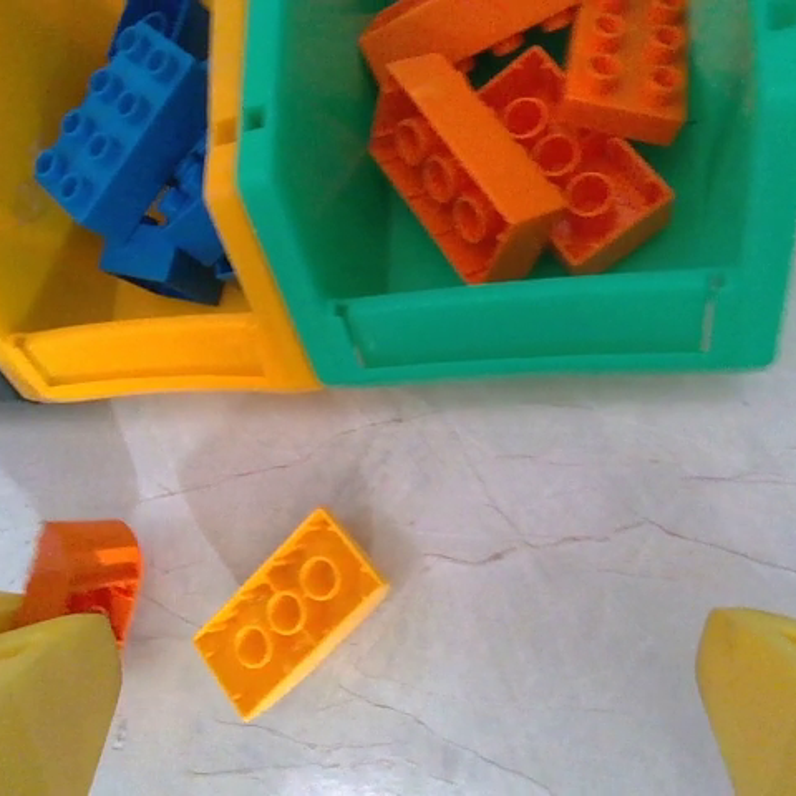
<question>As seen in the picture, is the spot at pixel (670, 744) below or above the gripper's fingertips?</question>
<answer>below</answer>
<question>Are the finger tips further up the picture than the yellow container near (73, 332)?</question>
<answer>no</answer>
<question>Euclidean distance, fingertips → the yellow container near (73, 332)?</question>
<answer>0.169m</answer>
